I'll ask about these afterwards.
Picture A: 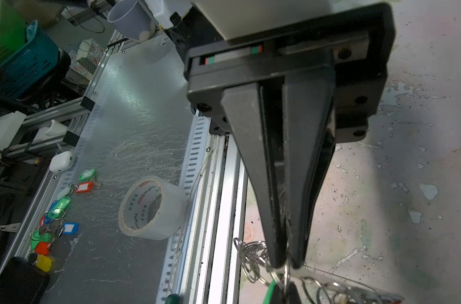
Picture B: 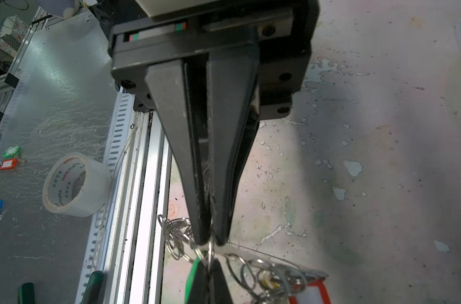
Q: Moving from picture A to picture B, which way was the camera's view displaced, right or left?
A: right
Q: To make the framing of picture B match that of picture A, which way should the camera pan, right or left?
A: left
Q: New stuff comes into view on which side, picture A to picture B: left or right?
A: right
